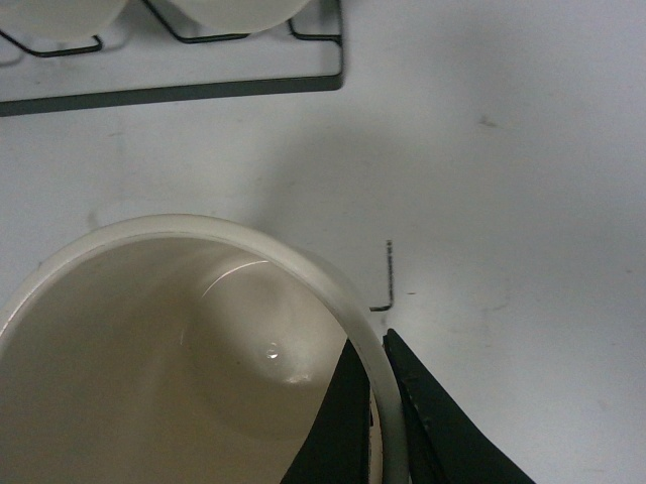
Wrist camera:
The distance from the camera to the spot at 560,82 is 212mm.
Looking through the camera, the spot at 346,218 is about 213mm away.
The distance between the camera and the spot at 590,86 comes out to 210mm.
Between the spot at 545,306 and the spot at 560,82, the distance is 119mm.
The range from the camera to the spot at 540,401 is 192mm.
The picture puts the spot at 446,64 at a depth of 219mm.
